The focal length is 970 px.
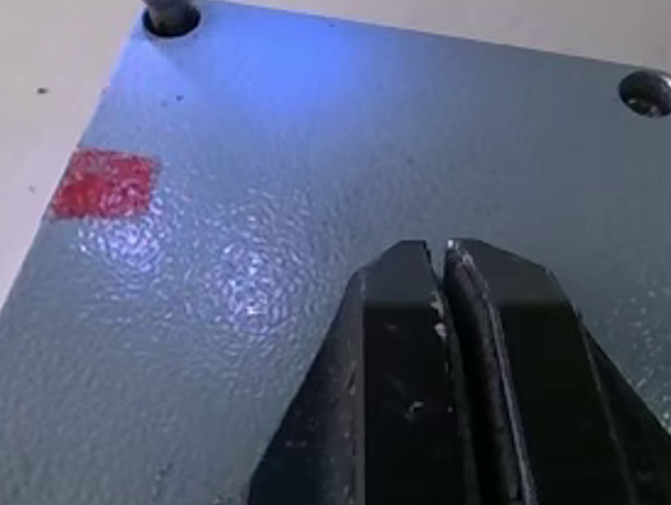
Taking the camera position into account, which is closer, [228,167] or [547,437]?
[547,437]

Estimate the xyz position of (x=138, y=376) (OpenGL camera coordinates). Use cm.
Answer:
(-2.0, -1.3, -10.2)

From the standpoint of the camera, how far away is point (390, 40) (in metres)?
0.122

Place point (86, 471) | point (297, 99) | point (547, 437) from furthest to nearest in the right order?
point (297, 99) > point (86, 471) > point (547, 437)

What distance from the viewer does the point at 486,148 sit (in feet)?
0.372

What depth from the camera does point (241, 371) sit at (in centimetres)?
10.2

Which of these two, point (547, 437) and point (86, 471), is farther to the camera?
point (86, 471)

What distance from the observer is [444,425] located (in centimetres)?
7.0

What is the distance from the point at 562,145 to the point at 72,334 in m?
0.060

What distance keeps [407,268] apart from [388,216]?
1.1cm

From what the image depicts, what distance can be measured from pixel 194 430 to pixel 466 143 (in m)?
0.045

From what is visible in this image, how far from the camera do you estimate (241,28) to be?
123mm

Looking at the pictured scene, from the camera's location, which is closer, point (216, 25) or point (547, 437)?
point (547, 437)

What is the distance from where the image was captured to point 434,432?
6.9 cm

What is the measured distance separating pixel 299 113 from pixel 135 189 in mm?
21

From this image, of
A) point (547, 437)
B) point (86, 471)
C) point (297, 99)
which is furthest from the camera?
point (297, 99)

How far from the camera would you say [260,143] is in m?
0.114

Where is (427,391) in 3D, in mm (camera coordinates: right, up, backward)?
(7, -10, -74)

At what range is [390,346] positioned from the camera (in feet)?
0.268

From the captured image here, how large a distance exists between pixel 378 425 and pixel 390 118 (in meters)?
0.053

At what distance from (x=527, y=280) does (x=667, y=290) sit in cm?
2.0

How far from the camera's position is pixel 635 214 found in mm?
109

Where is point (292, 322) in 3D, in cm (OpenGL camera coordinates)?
(-0.4, -0.7, -10.1)
